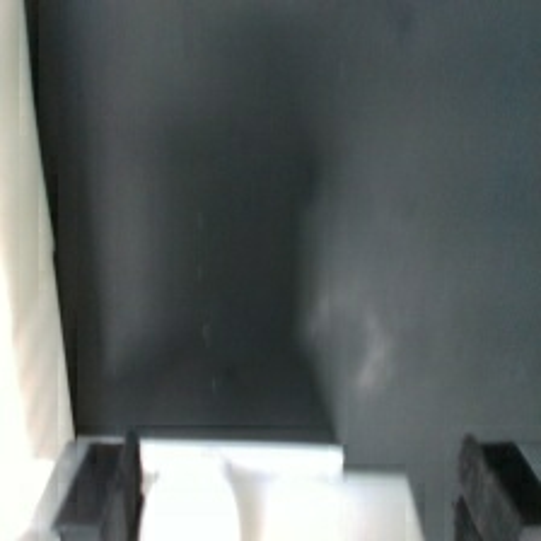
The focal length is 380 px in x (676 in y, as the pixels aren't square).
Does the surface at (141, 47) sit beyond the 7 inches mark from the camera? Nope.
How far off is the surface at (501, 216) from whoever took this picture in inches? 5.7 inches.
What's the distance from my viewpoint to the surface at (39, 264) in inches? 5.2 inches.
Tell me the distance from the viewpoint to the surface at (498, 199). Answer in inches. 5.6 inches.
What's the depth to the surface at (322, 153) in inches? 5.2 inches.
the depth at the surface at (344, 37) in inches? 4.8 inches.
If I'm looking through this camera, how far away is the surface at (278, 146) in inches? 5.1 inches.
